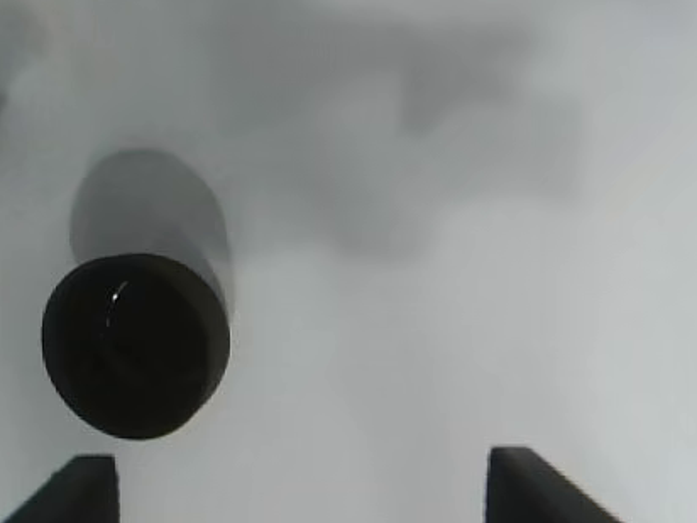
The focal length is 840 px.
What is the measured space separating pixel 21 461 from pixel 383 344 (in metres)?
0.13

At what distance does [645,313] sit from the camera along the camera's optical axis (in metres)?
0.22

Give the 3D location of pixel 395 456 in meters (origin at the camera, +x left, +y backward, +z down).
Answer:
(-0.013, -0.239, 0.055)

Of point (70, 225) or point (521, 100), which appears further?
point (70, 225)

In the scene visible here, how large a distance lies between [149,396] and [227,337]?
0.03 meters

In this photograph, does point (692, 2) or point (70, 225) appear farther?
point (70, 225)

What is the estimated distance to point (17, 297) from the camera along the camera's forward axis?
10.08 inches

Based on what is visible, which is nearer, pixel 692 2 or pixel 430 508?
pixel 692 2

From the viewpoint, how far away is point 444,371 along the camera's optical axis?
232 millimetres

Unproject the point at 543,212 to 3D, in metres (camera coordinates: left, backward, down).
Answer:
(-0.049, -0.219, -0.012)

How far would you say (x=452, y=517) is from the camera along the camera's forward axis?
0.783ft

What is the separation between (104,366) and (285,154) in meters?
0.08

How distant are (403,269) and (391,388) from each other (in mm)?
34

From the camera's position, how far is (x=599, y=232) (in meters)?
0.22

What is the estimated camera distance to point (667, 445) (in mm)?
223

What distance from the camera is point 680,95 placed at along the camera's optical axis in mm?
208

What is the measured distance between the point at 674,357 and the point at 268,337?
0.347 feet

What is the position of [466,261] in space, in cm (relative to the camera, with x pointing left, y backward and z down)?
(-3.1, -22.5, 0.0)

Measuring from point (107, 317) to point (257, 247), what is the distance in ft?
0.15

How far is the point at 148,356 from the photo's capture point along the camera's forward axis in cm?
23.1

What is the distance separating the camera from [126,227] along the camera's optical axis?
0.801ft
